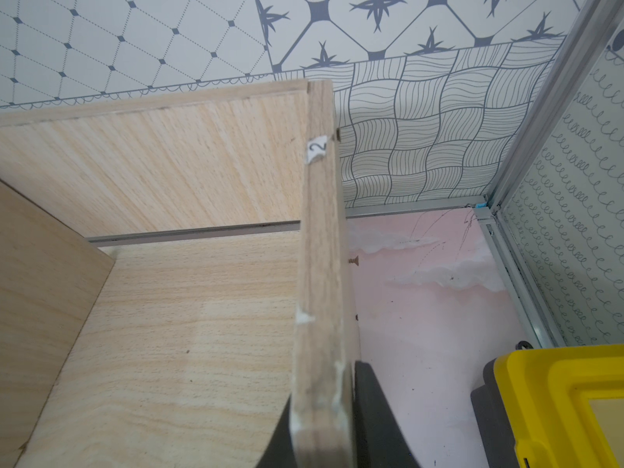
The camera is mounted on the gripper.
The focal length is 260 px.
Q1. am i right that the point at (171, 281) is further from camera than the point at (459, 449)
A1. no

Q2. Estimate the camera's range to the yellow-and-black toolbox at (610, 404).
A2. I'd say 7.0 inches.

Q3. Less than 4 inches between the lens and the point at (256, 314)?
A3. no

